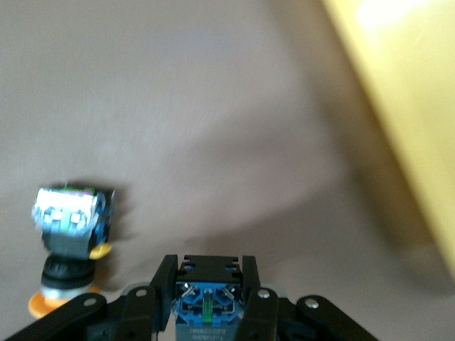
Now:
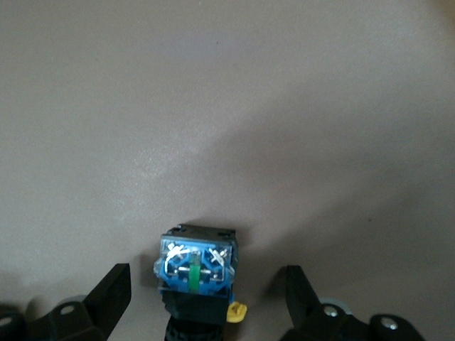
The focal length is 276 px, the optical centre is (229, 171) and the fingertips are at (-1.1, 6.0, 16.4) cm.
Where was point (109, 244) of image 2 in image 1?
[3, 193]
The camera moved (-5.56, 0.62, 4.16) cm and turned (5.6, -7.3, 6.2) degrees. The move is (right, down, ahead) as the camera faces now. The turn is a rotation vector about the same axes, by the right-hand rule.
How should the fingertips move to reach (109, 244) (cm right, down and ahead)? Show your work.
Match in image 1: (3, 193)
Lens distortion: small
Without the rotation = (3, 193) rotated by (-5.6, 7.3, -6.2) degrees = (58, 238)
Disparity in x = 58 − 109 = -51 px
Pixels from centre = 58 − 229 = -171 px
Depth = (focal length × move right − pixels from centre × move ahead) / disparity = (276 × (-5.56) − (-171) × 4.16) / (-51) = (-1534.56 − (-711.36)) / (-51) = -823.2 / (-51) = 16.1 cm
Right of the camera = (x − centre x) × depth / focal length = (109 − 229) × 16.1 / 276 = -7.0 cm
Down from the camera = (y − centre y) × depth / focal length = (244 − 171) × 16.1 / 276 = 4.3 cm
From the fingertips = (right, down, depth) − fingertips = (-7.0, 4.3, 16.1) − (-1.1, 6.0, 16.4) = (-5.9, -1.7, -0.3) cm
Is that point where the fingertips would close? no
